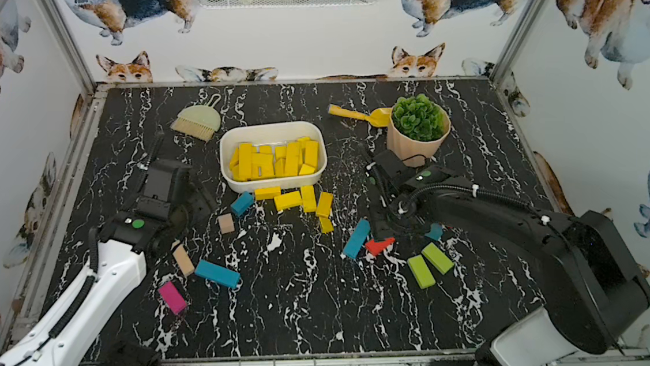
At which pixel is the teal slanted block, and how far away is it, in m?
(357, 236), 0.938 m
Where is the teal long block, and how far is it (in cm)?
(221, 275), 87.9 cm
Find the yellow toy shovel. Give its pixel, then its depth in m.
(379, 118), 1.158 m
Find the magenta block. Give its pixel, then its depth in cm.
(168, 292), 86.2 cm
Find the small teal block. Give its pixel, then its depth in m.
(243, 202), 0.976 m
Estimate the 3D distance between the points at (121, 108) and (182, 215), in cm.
60.2
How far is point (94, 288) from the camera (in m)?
0.49
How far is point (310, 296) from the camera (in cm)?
85.9
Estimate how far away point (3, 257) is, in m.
0.88
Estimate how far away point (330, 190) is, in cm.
101.7
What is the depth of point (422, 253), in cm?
90.8
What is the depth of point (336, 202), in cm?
99.8
